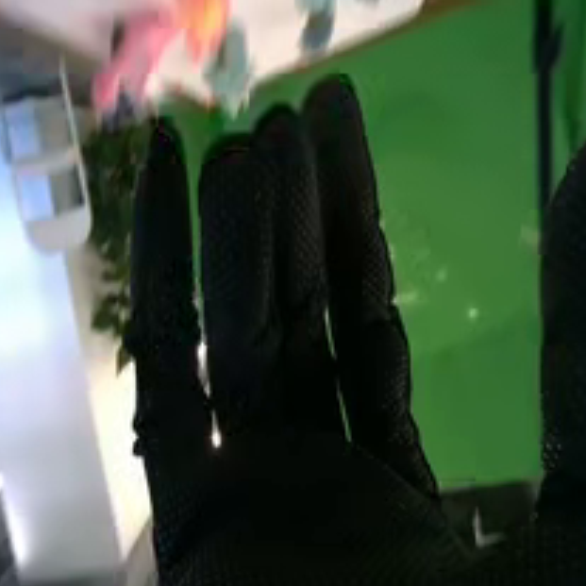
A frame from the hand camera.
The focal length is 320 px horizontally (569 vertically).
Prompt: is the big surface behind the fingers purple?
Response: no, it's green

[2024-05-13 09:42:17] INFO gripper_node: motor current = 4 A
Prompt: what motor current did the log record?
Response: the log recorded a motor current of 4 A.

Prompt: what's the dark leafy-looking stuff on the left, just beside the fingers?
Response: looks like a plant

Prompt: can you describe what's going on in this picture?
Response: a black, textured glove-like hand with its fingers pointing up fills the middle of the view, in front of a bright green surface. there are blurry pink, orange and teal things on something white near the top, and some leafy greenery and a pale, bright area on the left.

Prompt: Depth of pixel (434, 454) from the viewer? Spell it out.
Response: Five feet.

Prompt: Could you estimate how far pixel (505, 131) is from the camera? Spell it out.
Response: Four feet.

